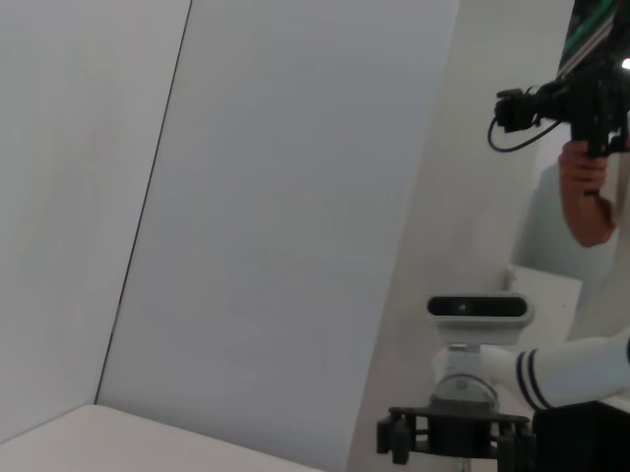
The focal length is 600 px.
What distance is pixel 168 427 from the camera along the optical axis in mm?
873

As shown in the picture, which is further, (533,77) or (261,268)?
(533,77)

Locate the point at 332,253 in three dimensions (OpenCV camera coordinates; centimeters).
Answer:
(3.4, 2.1, 85.4)

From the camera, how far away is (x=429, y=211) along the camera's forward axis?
1674 mm

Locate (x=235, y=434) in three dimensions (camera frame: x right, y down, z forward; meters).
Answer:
(-0.106, 0.286, 0.880)

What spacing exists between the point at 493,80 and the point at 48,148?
1.403 metres

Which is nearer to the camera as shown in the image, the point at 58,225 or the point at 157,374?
the point at 58,225

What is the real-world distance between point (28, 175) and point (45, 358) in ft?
0.797

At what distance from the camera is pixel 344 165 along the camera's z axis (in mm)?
855

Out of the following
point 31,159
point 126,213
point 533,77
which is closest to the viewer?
point 31,159

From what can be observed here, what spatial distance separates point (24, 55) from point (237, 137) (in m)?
0.349

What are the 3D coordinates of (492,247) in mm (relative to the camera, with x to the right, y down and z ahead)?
(510, 24, 1667)

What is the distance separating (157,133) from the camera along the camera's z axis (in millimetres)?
863

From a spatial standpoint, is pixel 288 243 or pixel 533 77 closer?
pixel 288 243

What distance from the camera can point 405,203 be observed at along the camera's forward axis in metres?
0.845

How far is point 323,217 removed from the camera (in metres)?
0.855

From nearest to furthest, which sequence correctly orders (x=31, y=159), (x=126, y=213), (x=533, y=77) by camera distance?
(x=31, y=159) < (x=126, y=213) < (x=533, y=77)

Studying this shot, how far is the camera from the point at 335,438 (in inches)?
34.02

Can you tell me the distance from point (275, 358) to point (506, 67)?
124.5cm

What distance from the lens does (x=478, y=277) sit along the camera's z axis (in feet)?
5.461

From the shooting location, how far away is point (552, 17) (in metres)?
1.732

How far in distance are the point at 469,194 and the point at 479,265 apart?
0.200 meters

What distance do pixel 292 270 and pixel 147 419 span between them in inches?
12.14
